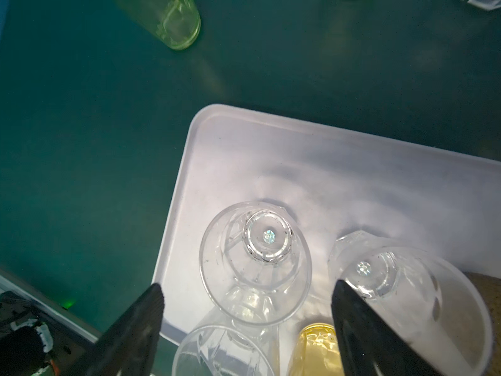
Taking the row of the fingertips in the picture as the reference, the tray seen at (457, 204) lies above it.
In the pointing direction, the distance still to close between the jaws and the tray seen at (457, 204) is 10.8 cm.
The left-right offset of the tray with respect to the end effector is 20.5 cm right.
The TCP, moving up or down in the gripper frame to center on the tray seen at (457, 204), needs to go 2.3 cm down.
